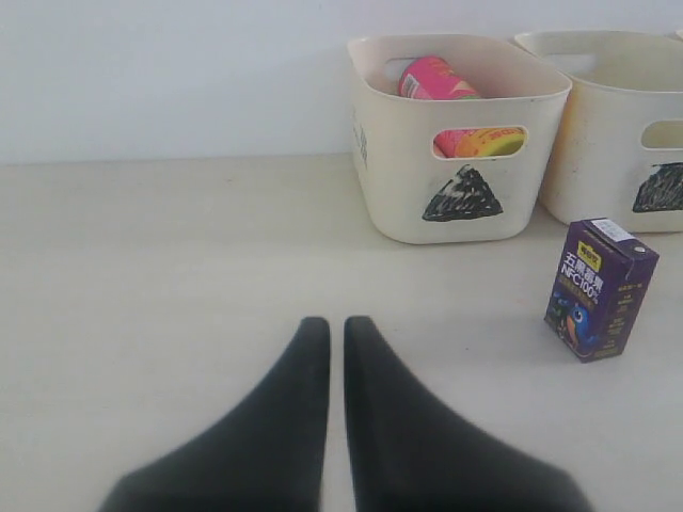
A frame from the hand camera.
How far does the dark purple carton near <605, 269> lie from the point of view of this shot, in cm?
33.9 centimeters

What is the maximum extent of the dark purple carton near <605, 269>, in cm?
9.2 centimeters

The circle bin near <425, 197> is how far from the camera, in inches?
18.3 inches

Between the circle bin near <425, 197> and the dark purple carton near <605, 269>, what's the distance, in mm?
166 millimeters

